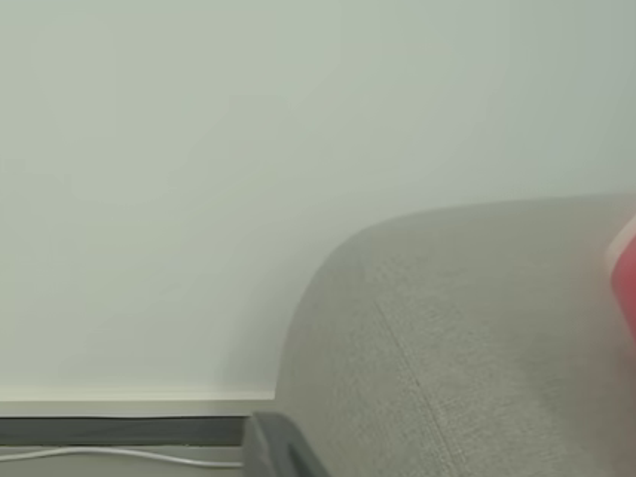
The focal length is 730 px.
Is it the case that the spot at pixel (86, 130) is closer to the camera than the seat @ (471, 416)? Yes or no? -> no
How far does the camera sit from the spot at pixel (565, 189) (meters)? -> roughly 0.780 m
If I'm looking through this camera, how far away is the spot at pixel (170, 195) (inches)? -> roughly 27.8 in
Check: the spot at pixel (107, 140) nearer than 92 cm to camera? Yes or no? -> yes
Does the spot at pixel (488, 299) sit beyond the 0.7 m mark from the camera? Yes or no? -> no
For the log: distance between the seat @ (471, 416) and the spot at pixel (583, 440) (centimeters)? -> roughly 4.7 cm
